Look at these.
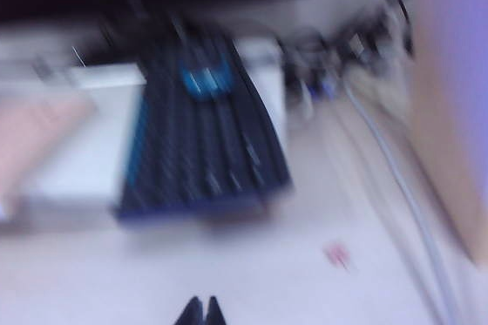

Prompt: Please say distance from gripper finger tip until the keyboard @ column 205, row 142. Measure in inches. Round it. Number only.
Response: 11

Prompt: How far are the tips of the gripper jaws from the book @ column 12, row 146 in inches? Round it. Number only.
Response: 17

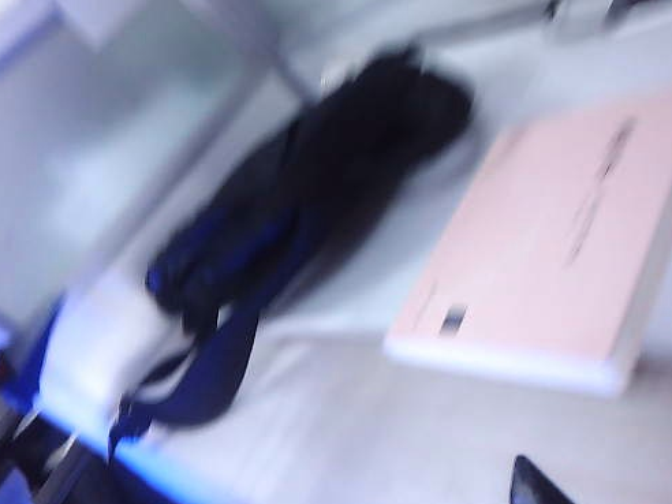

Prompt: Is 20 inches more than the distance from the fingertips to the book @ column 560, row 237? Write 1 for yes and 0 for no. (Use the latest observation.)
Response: 1

